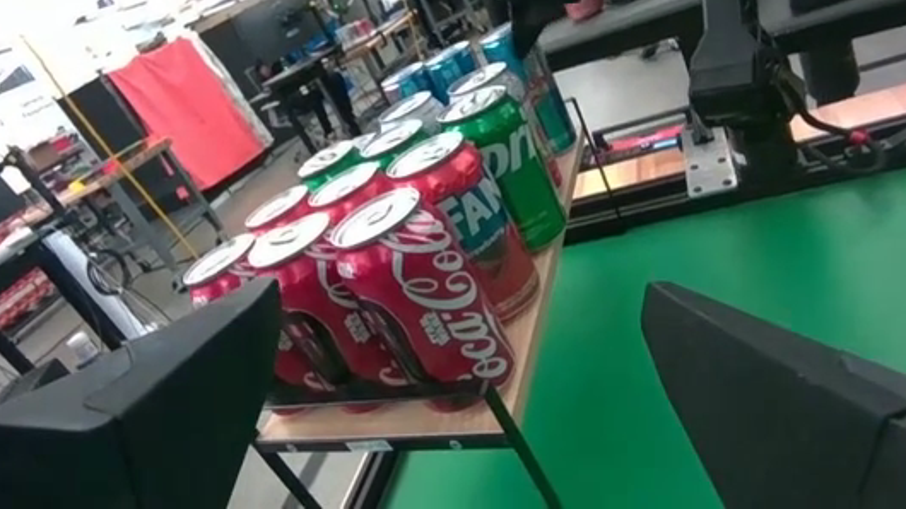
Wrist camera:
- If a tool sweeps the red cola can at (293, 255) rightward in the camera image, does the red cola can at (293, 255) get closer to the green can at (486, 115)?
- yes
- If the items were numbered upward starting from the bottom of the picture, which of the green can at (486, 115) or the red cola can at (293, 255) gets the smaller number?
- the red cola can
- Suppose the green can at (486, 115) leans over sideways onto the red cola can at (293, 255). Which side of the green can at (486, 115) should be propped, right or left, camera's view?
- left
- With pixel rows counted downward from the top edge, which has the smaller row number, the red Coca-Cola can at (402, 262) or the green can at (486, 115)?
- the green can
